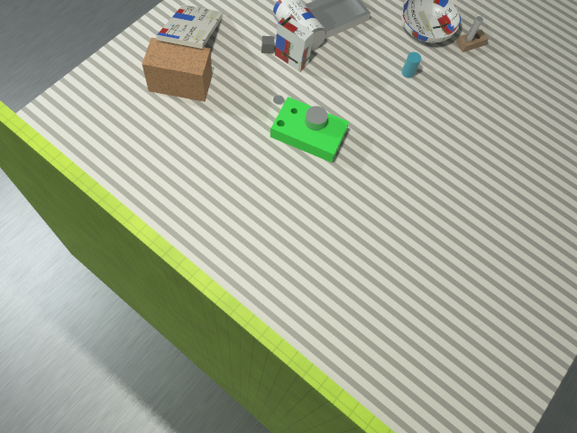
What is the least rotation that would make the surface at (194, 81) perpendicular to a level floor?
0 deg
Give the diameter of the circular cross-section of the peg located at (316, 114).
4 cm
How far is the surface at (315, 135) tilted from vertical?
89 deg
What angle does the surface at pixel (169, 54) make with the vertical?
90 deg
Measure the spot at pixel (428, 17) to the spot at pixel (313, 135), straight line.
45 cm
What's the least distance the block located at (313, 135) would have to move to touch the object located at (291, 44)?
9 cm
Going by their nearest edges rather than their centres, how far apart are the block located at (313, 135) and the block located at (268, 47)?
14 cm
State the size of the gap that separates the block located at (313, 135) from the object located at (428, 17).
28 cm
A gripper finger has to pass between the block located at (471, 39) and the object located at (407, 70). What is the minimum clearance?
13 cm
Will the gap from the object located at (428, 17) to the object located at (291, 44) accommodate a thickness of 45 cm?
No
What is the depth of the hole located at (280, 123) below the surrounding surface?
2 cm
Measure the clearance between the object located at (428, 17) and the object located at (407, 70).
6 cm
